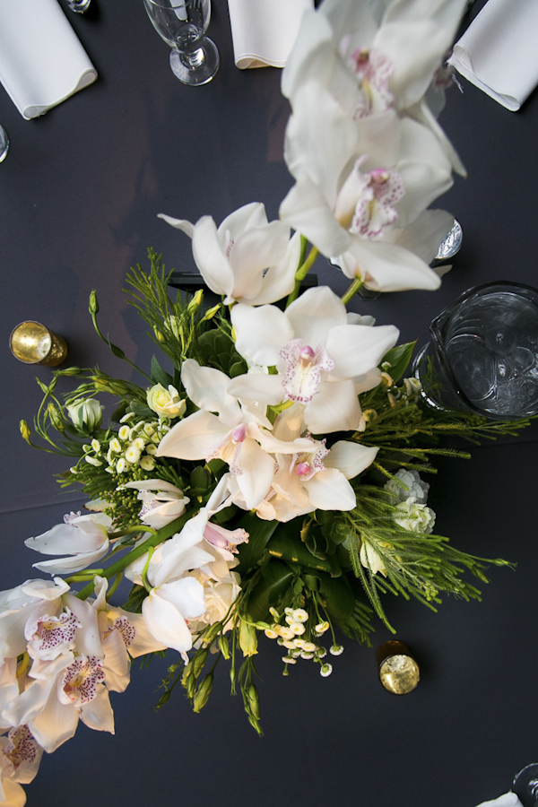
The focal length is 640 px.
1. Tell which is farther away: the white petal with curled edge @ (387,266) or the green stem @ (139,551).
the green stem
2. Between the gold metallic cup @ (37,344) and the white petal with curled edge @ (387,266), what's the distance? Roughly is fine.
about 58 cm
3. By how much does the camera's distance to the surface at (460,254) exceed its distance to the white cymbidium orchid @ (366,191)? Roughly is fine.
about 45 cm
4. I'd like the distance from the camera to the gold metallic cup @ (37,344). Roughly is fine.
about 81 cm
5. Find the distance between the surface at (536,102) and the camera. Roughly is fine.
about 80 cm
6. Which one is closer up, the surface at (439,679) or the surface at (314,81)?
the surface at (314,81)
